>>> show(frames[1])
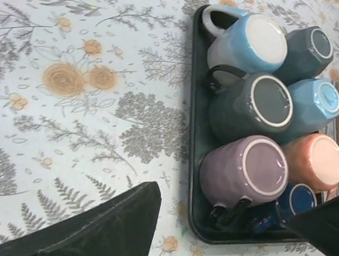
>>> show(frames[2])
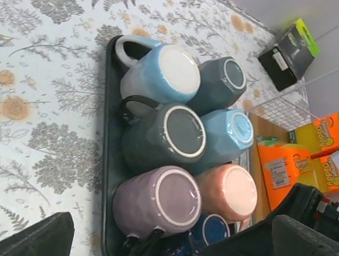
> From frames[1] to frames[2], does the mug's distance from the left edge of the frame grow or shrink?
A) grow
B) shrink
B
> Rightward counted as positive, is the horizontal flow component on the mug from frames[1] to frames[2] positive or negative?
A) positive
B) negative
B
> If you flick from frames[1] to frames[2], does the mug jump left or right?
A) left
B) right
A
